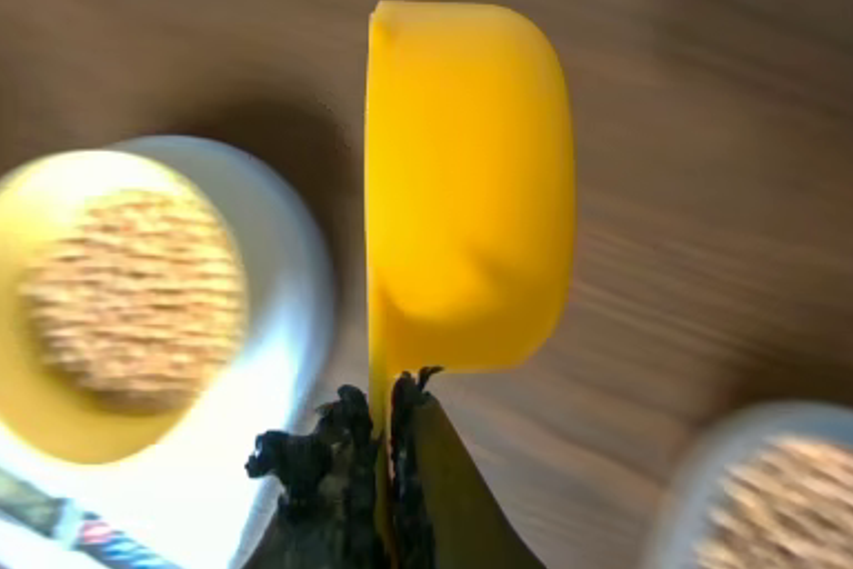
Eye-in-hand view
the yellow scoop at pixel x=469, y=163 aperture needed: 3.1 cm
the scale at pixel x=134, y=530/the yellow scoop at pixel x=469, y=163 farther from lens: the scale
est. distance the scale at pixel x=134, y=530 to the yellow scoop at pixel x=469, y=163: 29.5 cm
length estimate for the yellow scoop at pixel x=469, y=163: 5.6 cm
